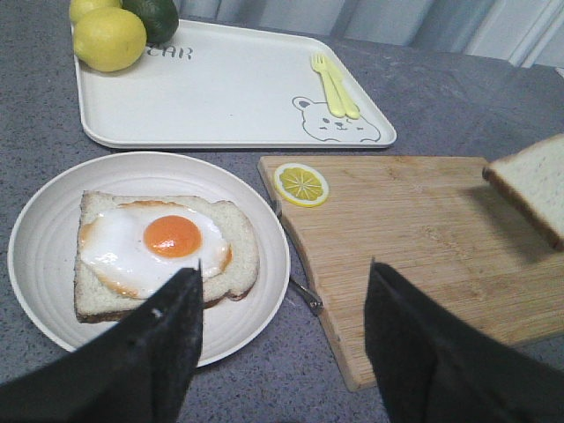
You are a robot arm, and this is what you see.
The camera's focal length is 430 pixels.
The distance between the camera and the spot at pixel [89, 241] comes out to 11.9 inches.
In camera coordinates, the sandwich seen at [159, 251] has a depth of 12.4 inches.
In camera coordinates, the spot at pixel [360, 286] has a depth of 14.3 inches.
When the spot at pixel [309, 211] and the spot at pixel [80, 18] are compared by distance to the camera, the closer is the spot at pixel [309, 211].
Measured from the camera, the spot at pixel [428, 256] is 16.3 inches away.
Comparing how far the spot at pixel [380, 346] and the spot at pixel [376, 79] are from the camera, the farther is the spot at pixel [376, 79].
